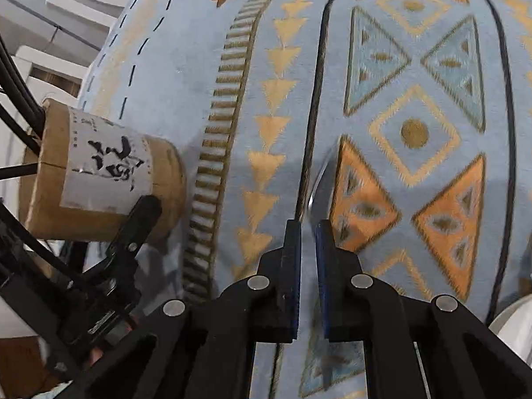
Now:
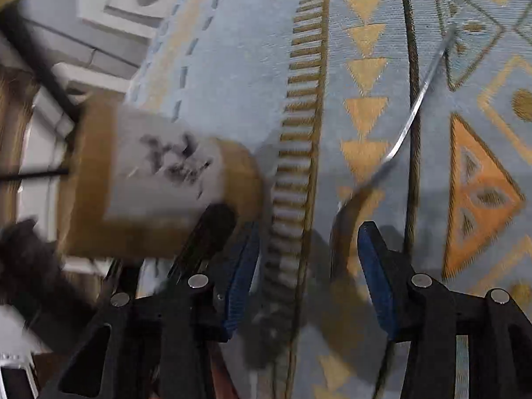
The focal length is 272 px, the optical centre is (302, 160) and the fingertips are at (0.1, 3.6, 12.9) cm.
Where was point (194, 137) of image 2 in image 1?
[129, 141]
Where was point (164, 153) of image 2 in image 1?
[106, 154]
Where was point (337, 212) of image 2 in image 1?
[241, 210]
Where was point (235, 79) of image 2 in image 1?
[174, 83]
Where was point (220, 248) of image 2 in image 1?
[147, 233]
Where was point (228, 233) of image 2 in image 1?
[154, 222]
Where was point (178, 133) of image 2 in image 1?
[118, 136]
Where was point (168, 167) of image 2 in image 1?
[108, 165]
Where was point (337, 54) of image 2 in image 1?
[256, 73]
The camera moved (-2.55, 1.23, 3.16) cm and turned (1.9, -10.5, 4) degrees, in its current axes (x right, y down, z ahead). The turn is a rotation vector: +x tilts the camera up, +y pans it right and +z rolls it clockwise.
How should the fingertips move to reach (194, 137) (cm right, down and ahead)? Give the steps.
In image 1: (129, 141)
Lens distortion: significant, but it mostly cancels in the depth
Without the rotation = (129, 141) rotated by (-1.9, 10.5, -4) degrees = (192, 161)
Parallax in y = 161 - 137 = 24 px
Pixels from centre = 161 - 160 = 1 px
Depth = (focal length * move down - pixels from centre * move ahead) / parallax = (272 * 1.23 - 1 * 3.16) / 24 = (334.56 - 3.16) / 24 = 331.4 / 24 = 13.8 cm
Right of the camera: about -5.8 cm
Down from the camera: about -1.2 cm
Offset = (right, down, depth) - fingertips = (-5.8, -1.2, 13.8) - (0.1, 3.6, 12.9) = (-5.9, -4.8, 0.9) cm
If I closed now, would that point be between the fingertips? no
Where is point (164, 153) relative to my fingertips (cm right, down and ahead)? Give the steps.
In image 1: (106, 154)
Lens distortion: too large to triangulate
Depth by eye: about 12.0 cm
Right of the camera: about -6.7 cm
Down from the camera: about -0.3 cm
Offset = (right, down, depth) - fingertips = (-6.7, -0.3, 12.0) - (0.1, 3.6, 12.9) = (-6.8, -3.9, -0.9) cm
If I closed now, would that point be between the fingertips? no
